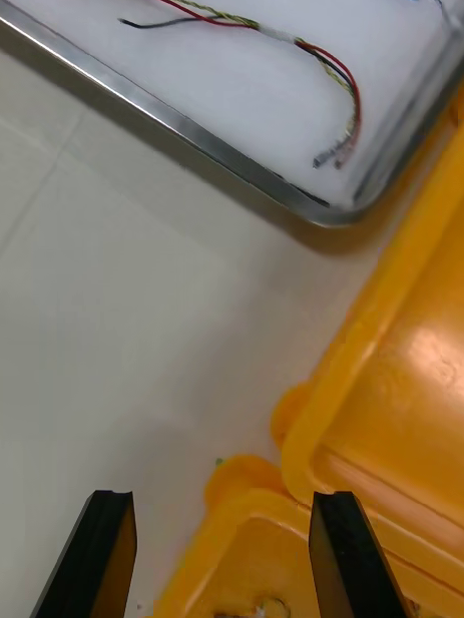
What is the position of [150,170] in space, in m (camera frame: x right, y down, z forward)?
(-0.052, -0.089, 0.254)

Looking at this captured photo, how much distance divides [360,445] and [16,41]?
1.126 feet

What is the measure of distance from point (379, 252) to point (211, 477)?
18.6cm

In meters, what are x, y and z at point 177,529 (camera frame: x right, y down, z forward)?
(-0.035, 0.144, 0.255)

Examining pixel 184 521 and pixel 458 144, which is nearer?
pixel 458 144

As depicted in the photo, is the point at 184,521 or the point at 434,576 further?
the point at 184,521

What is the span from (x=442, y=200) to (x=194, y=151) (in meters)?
0.15

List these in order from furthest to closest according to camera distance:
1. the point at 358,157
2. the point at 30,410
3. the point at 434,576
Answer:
the point at 358,157 > the point at 30,410 > the point at 434,576

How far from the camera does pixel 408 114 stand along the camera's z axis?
271 millimetres

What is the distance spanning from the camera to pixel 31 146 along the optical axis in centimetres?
24.6

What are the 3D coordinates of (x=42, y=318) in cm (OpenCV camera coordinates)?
(-11.9, 0.6, 24.6)

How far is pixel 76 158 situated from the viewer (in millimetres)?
249

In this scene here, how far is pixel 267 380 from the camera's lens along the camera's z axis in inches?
10.26

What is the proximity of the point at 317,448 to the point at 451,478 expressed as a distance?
5.42 inches

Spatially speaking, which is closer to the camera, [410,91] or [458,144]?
[458,144]

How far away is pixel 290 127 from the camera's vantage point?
263mm

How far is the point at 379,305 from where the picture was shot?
201 millimetres

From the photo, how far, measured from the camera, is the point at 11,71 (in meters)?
0.24

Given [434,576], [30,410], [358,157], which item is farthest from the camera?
[358,157]

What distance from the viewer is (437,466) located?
0.887ft

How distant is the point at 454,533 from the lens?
0.26m

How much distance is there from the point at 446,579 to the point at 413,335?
5.47 inches

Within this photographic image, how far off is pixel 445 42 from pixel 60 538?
42.0 cm
